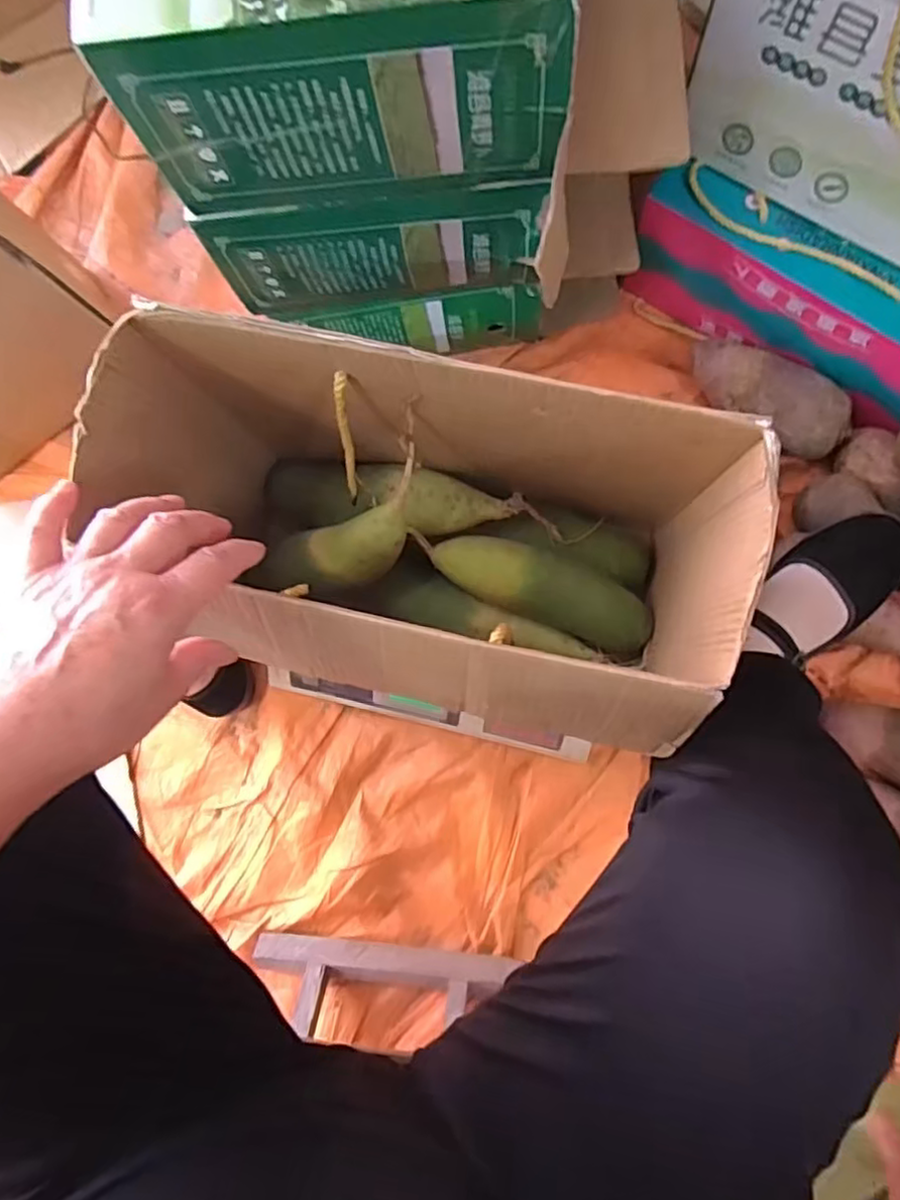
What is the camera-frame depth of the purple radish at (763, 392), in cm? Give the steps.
Opposite edges: (697, 345), (843, 440)
True size parallel to the image plane: about 17.2 cm
Size in the image = sqrt((843 - 697)^2 + (440 - 345)^2) = 174 px
Focal length: about 670 px
Distance = focal length * true size / size in the image = 670 * 17.2 / 174 = 66.2 cm
